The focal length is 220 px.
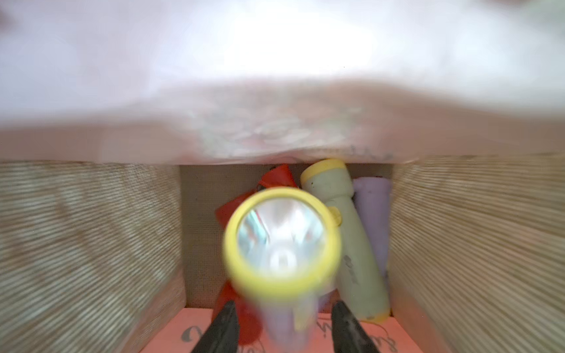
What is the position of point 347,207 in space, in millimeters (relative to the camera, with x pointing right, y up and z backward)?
(56, -25, -191)

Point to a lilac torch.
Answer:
(281,240)

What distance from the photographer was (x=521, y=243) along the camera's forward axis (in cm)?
10.0

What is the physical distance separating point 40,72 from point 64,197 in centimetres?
8.6

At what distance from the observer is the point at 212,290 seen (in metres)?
0.24

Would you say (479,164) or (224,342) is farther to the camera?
(479,164)

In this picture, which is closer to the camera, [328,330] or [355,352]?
[355,352]

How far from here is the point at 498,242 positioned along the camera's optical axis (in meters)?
0.11

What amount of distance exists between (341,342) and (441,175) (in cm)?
13.0

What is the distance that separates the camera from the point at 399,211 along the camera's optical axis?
7.55 inches

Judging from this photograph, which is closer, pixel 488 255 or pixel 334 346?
pixel 334 346

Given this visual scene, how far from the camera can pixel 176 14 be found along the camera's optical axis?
46 mm

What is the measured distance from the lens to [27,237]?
9.3 centimetres

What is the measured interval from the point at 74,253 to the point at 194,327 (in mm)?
144

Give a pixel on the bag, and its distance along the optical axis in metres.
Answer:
[74,237], 0.112 metres

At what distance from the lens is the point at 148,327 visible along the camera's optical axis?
0.17 metres

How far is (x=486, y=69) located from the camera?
50 mm

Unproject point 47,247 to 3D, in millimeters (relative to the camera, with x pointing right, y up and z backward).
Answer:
(-106, -30, -99)

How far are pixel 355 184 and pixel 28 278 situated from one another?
0.715 ft
